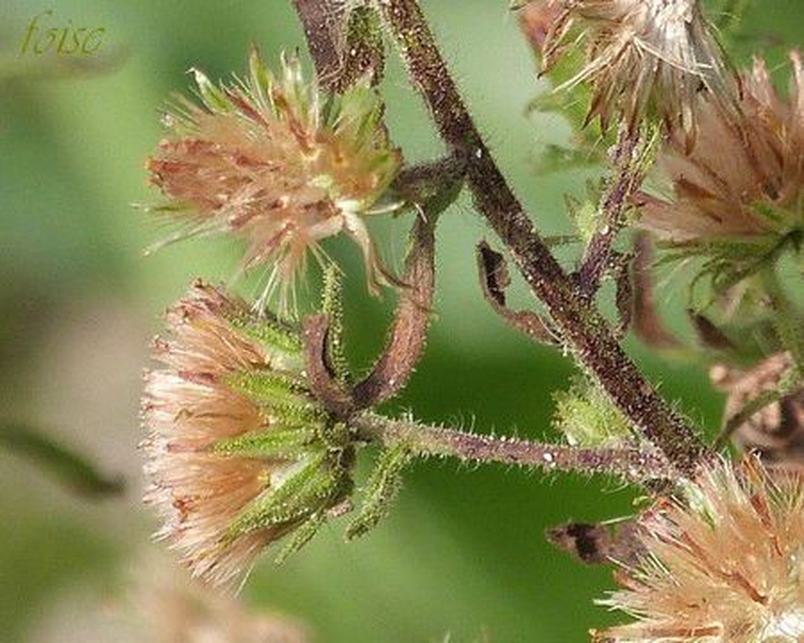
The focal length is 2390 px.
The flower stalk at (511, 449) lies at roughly 0.08 meters from the camera.
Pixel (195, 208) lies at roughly 0.07 meters from the camera.
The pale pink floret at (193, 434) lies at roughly 0.08 meters from the camera.
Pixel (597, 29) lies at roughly 0.07 meters from the camera.
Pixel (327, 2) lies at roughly 0.08 meters from the camera.
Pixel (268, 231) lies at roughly 0.07 meters from the camera.
